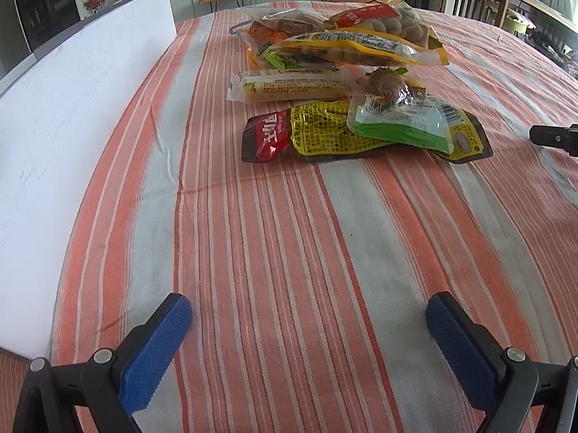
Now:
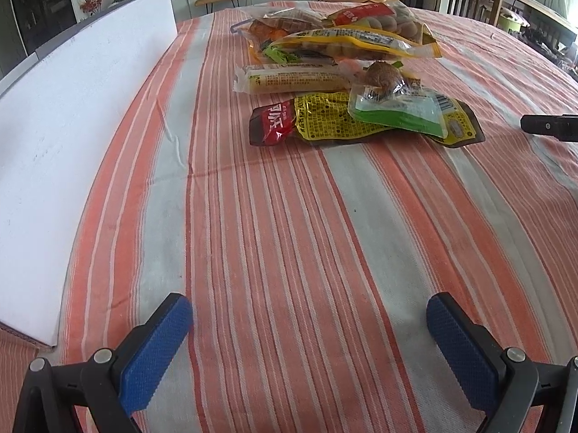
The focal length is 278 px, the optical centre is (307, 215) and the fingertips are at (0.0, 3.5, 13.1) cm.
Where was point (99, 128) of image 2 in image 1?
[90, 140]
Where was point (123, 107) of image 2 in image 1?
[116, 116]
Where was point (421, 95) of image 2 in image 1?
[426, 105]
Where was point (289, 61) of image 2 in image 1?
[288, 66]
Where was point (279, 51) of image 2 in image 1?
[277, 56]
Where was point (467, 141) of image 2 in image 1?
[474, 157]
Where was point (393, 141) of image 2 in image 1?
[395, 156]
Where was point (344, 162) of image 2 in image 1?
[342, 179]
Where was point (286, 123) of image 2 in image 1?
[281, 137]
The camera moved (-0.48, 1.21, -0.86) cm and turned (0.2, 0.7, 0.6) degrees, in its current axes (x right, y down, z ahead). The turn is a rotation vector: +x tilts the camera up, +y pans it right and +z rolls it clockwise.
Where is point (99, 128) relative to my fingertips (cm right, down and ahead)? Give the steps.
In image 1: (90, 140)
Lens distortion: too large to triangulate
Depth by eye ≈ 16.4 cm
Right of the camera ≈ -16.2 cm
Down from the camera ≈ -6.8 cm
Offset = (right, down, depth) − fingertips = (-16.2, -6.8, 16.4) − (0.0, 3.5, 13.1) = (-16.2, -10.3, 3.3) cm
Between the fingers? no
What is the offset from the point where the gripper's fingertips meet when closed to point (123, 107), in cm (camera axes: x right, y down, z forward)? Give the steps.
In image 1: (116, 116)
Lens distortion: too large to triangulate
Depth by eye ≈ 20.4 cm
Right of the camera ≈ -17.3 cm
Down from the camera ≈ -10.2 cm
Offset = (right, down, depth) − fingertips = (-17.3, -10.2, 20.4) − (0.0, 3.5, 13.1) = (-17.3, -13.7, 7.3) cm
Between the fingers? no
